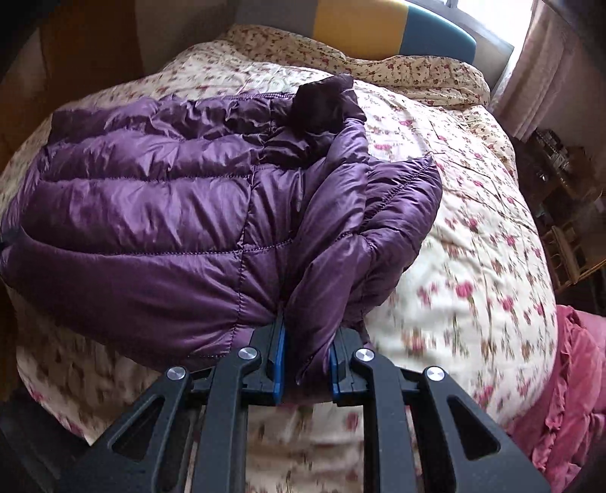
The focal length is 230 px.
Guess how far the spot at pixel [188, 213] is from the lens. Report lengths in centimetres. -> 12.5 centimetres.
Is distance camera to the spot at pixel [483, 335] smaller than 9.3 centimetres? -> No.
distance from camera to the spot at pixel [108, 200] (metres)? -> 0.107 metres.
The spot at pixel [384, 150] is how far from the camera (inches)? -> 11.5 inches.
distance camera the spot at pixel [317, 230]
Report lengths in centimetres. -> 11.3 centimetres.
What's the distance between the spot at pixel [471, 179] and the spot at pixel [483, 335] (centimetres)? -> 26.8 centimetres.
